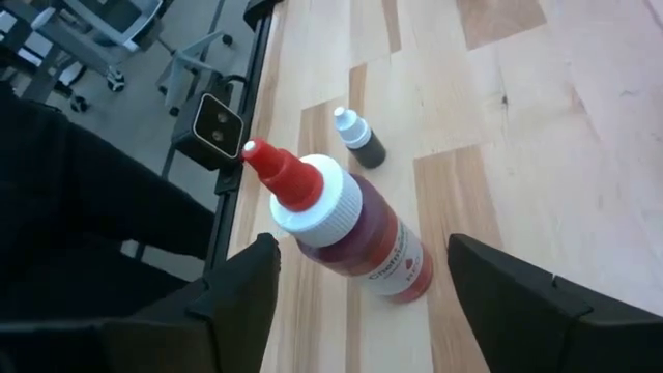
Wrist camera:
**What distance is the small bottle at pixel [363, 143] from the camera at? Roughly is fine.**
about 8 inches

